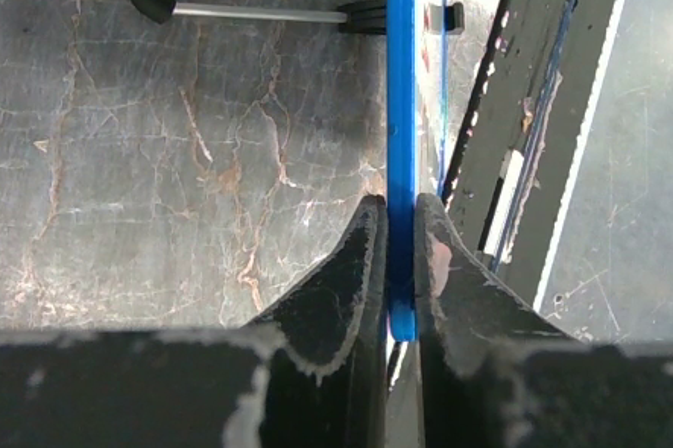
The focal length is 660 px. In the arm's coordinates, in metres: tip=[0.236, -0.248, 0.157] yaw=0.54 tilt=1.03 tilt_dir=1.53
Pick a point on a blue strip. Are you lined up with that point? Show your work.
Blue strip: at (406, 0)
Spot straight below the gripper: (149, 152)
Error right in the picture ≈ -0.010 m, after correcting for the viewing angle (in raw pixels, the point is right of the landing spot)
Error up in the picture ≈ 0.045 m
Picture right, in the arm's axes = (cos(yaw), sin(yaw)) = (cos(0.54), sin(0.54)) = (0.858, 0.514)
Picture up, in the arm's axes = (-sin(yaw), cos(yaw)) = (-0.514, 0.858)
Move = error right · picture right + error up · picture up = -0.010 · (0.858, 0.514) + 0.045 · (-0.514, 0.858) = (-0.032, 0.033) m
Target = tip + move = (0.236, -0.248) + (-0.032, 0.033) = (0.204, -0.215) m
Length of the move = √((-0.032)² + 0.033²) = 0.046 m
Lined up (within 0.02 m)? 0.046 ≥ 0.02, so no
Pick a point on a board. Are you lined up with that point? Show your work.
Board: at (406, 167)
Spot straight below the gripper: (149, 152)
Error right in the picture ≈ -0.009 m, after correcting for the viewing angle (in raw pixels, the point is right of the landing spot)
Error up in the picture ≈ 0.012 m, after correcting for the viewing angle (in raw pixels, the point is below the landing spot)
Picture right, in the arm's axes = (cos(yaw), sin(yaw)) = (cos(0.54), sin(0.54)) = (0.858, 0.514)
Picture up, in the arm's axes = (-sin(yaw), cos(yaw)) = (-0.514, 0.858)
Move = error right · picture right + error up · picture up = -0.009 · (0.858, 0.514) + 0.012 · (-0.514, 0.858) = (-0.014, 0.006) m
Target = tip + move = (0.236, -0.248) + (-0.014, 0.006) = (0.222, -0.242) m
Length of the move = √((-0.014)² + 0.006²) = 0.015 m
Lined up (within 0.02 m)? 0.015 < 0.02, so yes
